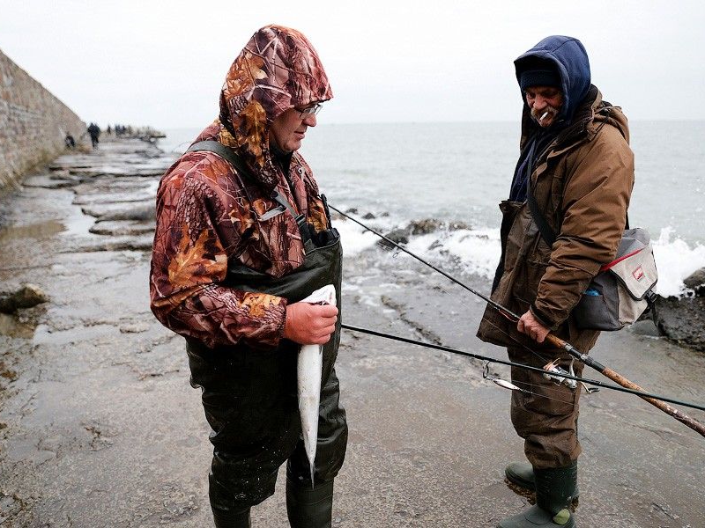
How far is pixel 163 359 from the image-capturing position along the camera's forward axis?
460cm

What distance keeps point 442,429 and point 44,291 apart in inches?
200

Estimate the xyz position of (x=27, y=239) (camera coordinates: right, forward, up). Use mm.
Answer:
(-5741, 9193, 429)

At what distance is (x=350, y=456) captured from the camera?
3.31 meters

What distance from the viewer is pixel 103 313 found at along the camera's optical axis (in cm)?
573

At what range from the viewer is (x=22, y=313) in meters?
5.59

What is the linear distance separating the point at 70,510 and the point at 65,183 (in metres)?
16.2

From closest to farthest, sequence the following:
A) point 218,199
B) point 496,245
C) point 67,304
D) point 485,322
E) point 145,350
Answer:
point 218,199 → point 485,322 → point 145,350 → point 67,304 → point 496,245

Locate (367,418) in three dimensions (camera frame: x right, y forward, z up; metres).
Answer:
(0.12, 3.77, -1.15)

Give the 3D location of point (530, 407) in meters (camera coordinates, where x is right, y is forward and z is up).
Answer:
(0.93, 2.62, -0.75)

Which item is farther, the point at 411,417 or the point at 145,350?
the point at 145,350

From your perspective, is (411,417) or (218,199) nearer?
(218,199)

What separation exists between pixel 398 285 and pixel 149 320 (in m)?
3.41

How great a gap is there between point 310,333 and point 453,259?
780 cm

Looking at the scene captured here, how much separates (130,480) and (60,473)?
45 centimetres

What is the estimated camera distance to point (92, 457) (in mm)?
3253

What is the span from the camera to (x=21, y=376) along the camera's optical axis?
4267 millimetres

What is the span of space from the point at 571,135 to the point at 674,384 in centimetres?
324

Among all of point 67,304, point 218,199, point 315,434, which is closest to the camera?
point 218,199

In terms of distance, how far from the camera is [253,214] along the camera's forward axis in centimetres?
175

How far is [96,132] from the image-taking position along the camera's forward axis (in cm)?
3826

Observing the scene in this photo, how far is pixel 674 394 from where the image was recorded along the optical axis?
4.23 m

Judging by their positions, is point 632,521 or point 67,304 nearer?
point 632,521
